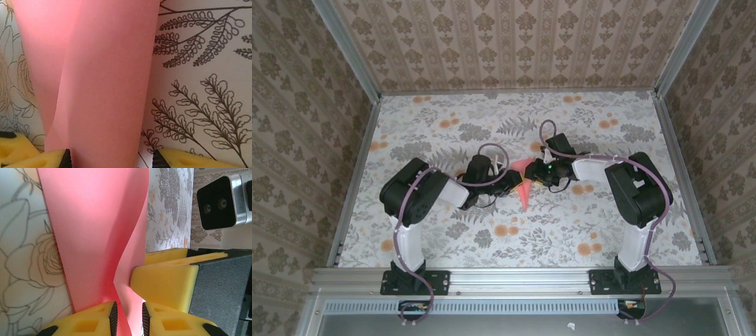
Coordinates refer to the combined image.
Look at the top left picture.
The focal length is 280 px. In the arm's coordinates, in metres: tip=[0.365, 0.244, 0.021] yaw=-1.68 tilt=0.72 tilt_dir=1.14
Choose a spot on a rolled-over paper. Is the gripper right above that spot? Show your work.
Rolled-over paper: pixel (94, 40)
Where the gripper would land: (124, 153)
Error right in the picture ≈ -0.010 m
Error up in the picture ≈ 0.039 m
Picture right, in the arm's axes = (cos(yaw), sin(yaw)) = (cos(-1.68), sin(-1.68)) = (-0.109, -0.994)
Picture up, in the arm's axes = (-sin(yaw), cos(yaw)) = (0.994, -0.109)
Move = error right * picture right + error up * picture up = -0.010 * (-0.109, -0.994) + 0.039 * (0.994, -0.109) = (0.040, 0.006) m
Target = tip + move = (0.365, 0.244) + (0.040, 0.006) = (0.405, 0.250) m
Length of the move = sqrt(0.040^2 + 0.006^2) = 0.040 m
Lined up (within 0.02 m)? 0.040 >= 0.02, so no
